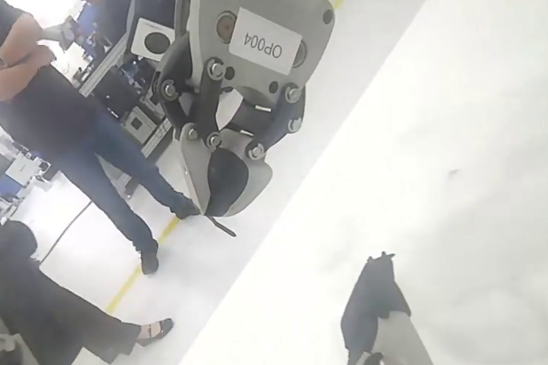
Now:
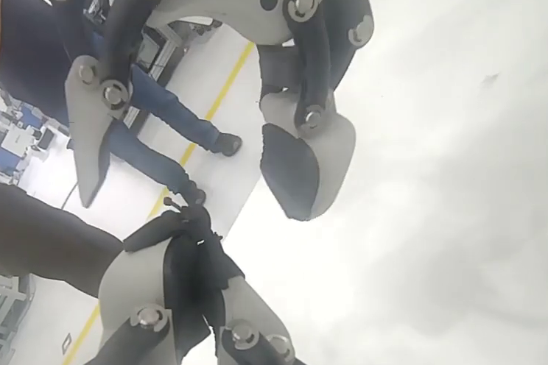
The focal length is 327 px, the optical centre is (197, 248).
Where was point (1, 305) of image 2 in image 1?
out of view
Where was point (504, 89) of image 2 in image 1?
[462, 180]
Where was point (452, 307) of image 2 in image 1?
[424, 335]
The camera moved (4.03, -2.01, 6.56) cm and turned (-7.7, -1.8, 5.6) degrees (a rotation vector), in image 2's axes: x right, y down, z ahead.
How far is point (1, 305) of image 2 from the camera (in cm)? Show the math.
Same point in image 1: out of view, so can't triangulate
Depth ≈ 353.9 cm
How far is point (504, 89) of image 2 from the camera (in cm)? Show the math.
Same point in image 1: (462, 180)
Lens distortion: small
Without the rotation = (462, 180) rotated by (7.7, 1.8, -5.6) degrees = (481, 102)
Disparity in x = 481 − 504 = -23 px
Pixels from centre = 481 − 197 = 284 px
Depth = (focal length × move right − pixels from centre × move ahead) / disparity = (327 × 4.03 − 284 × 6.56) / (-23) = (1317.81 − 1863.04) / (-23) = -545.23 / (-23) = 23.7 cm
